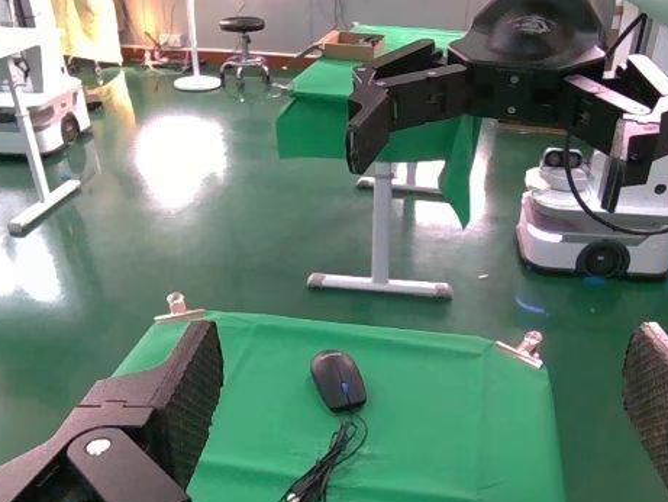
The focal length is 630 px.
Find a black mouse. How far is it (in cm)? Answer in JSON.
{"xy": [339, 380], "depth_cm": 80.8}
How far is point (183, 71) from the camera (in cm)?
495.3
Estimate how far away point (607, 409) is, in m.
1.89
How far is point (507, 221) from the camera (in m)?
2.90
